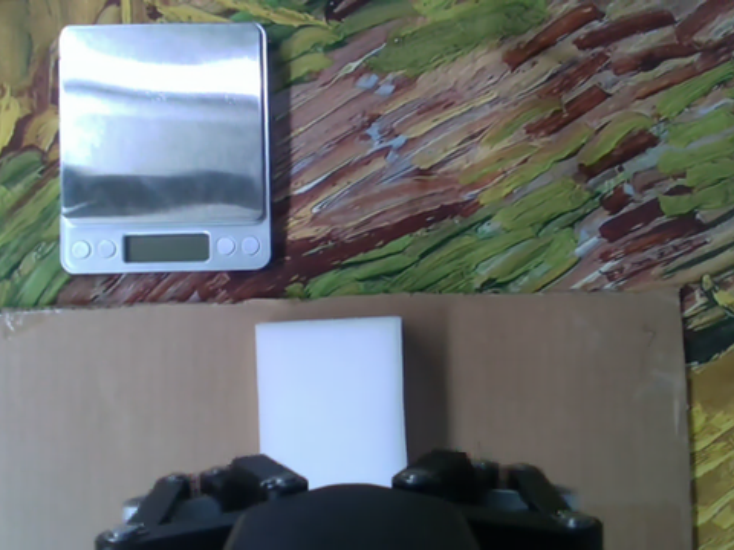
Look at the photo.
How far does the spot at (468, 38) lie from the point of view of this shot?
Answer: Roughly 362 millimeters.
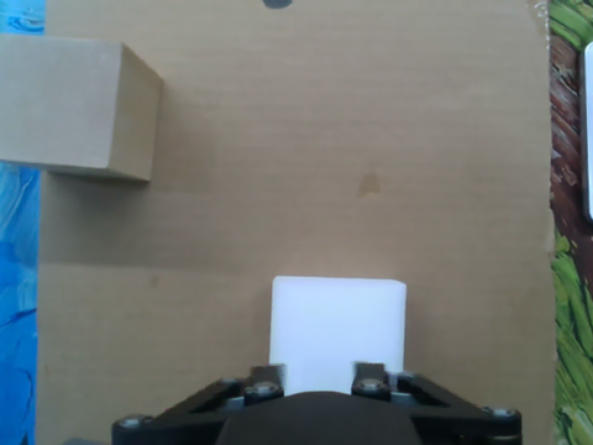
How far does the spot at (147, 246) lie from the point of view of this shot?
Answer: Roughly 316 millimeters.
